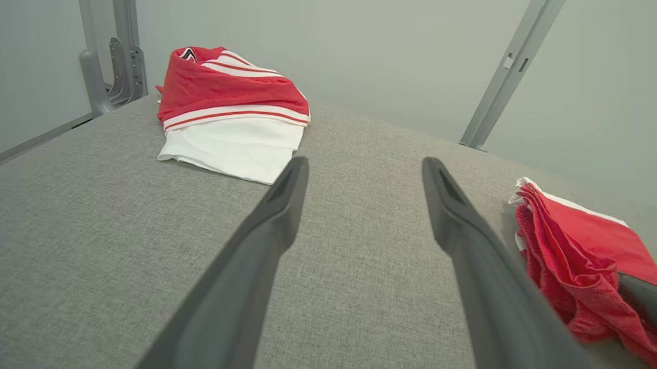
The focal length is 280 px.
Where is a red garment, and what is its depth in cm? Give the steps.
Position in the image: (218, 88)
Endpoints: (158, 89), (294, 84)
Size in the image = √((294 − 158)² + (89 − 84)²) = 136 px
Physical size ≈ 14.8 cm
Depth = focal length × physical size ÷ size in the image = 280 × 14.8 ÷ 136 = 30.5 cm
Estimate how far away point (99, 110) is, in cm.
65.1
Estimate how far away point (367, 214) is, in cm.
26.4
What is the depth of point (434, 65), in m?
0.649
